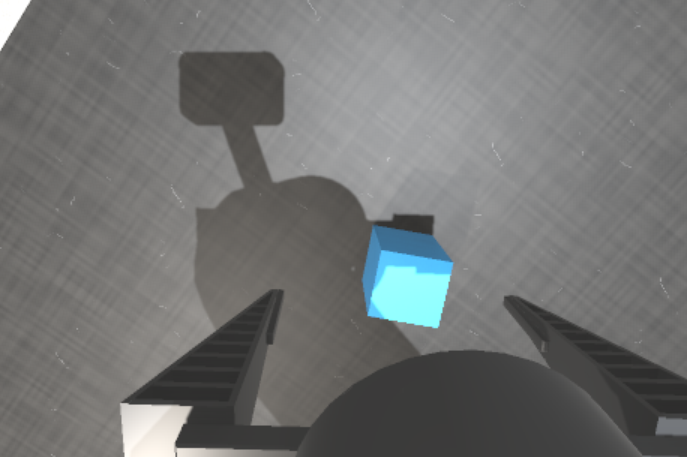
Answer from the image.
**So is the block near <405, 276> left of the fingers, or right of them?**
right

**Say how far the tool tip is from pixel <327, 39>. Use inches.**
7.0 in

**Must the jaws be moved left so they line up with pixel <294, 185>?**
yes

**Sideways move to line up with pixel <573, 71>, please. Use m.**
right: 0.134 m

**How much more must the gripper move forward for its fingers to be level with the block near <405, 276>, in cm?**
8.0 cm

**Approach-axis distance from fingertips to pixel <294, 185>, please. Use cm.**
13.5 cm

